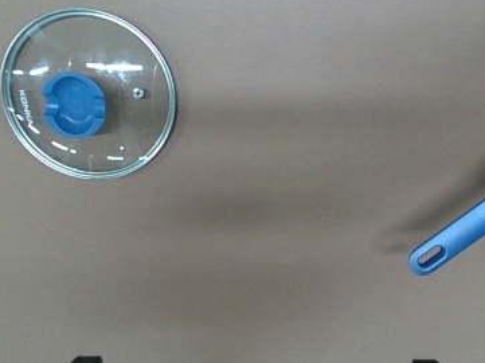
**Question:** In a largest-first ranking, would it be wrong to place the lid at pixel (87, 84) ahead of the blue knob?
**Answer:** no

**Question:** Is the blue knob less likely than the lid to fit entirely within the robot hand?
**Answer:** no

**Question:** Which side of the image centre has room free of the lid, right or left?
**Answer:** right

